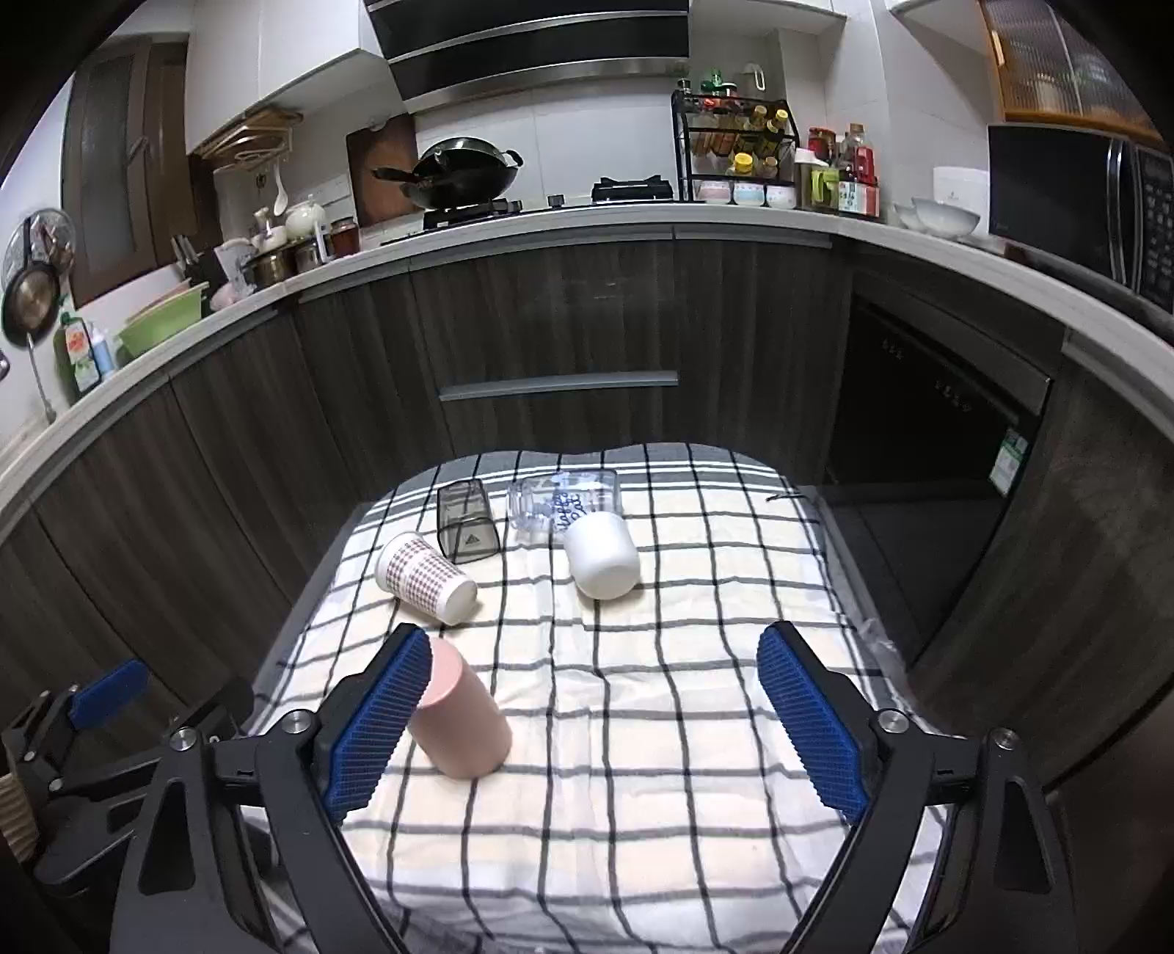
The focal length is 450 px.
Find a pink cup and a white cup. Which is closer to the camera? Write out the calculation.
Pink cup: at (458, 723), depth ≈ 26.4 cm
White cup: at (601, 551), depth ≈ 41.5 cm
Comparison: 26.4 < 41.5
Closer: pink cup
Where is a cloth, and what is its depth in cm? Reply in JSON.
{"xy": [650, 813], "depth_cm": 26.7}
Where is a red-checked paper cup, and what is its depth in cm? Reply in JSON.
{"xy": [409, 568], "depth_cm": 41.2}
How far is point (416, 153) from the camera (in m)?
1.095
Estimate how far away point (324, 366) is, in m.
1.024
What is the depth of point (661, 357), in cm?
99.0
